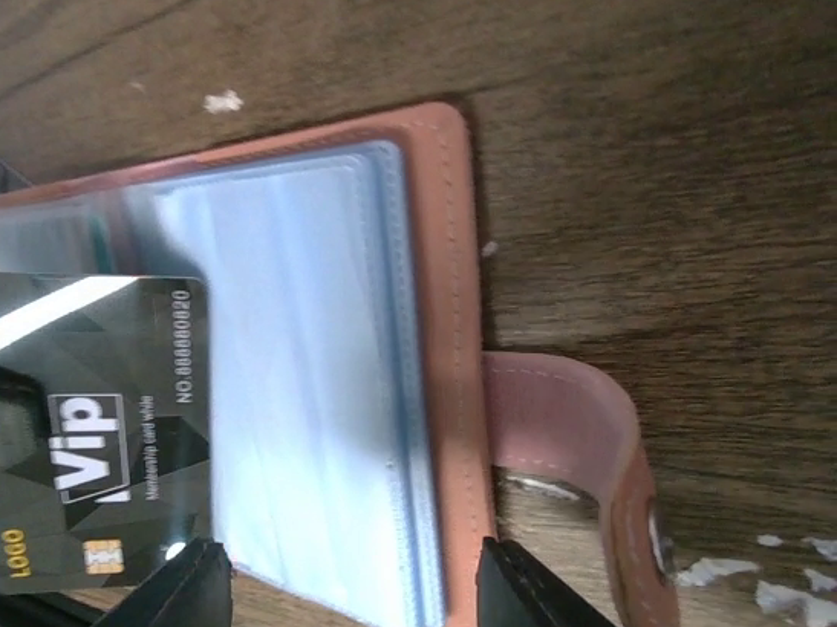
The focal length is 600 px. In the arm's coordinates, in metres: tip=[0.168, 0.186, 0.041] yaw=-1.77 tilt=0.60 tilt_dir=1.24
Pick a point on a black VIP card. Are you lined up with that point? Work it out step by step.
Black VIP card: pixel (91, 513)
Where the gripper would land if it went straight down: (417, 511)
Offset right in the picture: about -0.075 m
Offset up in the picture: about -0.017 m
Picture right, in the arm's axes = (cos(yaw), sin(yaw)) = (cos(-1.77), sin(-1.77)) = (-0.198, -0.980)
Picture up, in the arm's axes = (-sin(yaw), cos(yaw)) = (0.980, -0.198)
Move = offset right * picture right + offset up * picture up = -0.075 * (-0.198, -0.980) + (-0.017) * (0.980, -0.198) = (-0.002, 0.077) m
Goal = tip + move = (0.168, 0.186) + (-0.002, 0.077) = (0.166, 0.263) m
Length of the move = sqrt((-0.002)^2 + 0.077^2) = 0.077 m
Lined up (within 0.02 m)? 0.077 >= 0.02, so no
